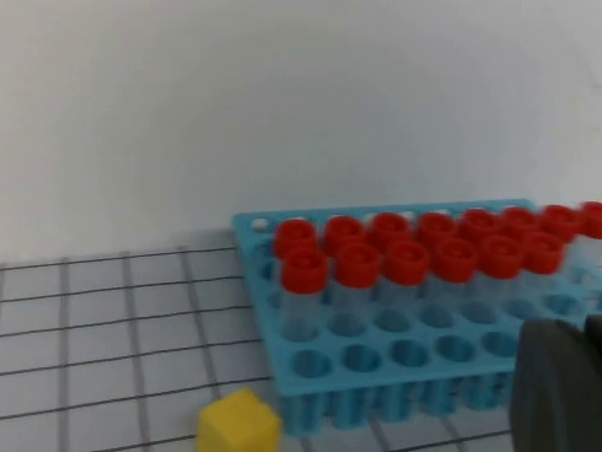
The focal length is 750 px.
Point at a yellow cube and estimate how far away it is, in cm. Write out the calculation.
Position in the image: (237, 435)
Opposite edges: (198, 428), (279, 428)
Size in the image = 279 − 198 = 81 px
Actual size ≈ 4.9 cm
Depth = focal length × actual size ÷ size in the image = 750 × 4.9 ÷ 81 = 45.4 cm
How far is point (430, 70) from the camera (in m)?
0.64
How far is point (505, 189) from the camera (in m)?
0.72
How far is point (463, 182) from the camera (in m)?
0.70
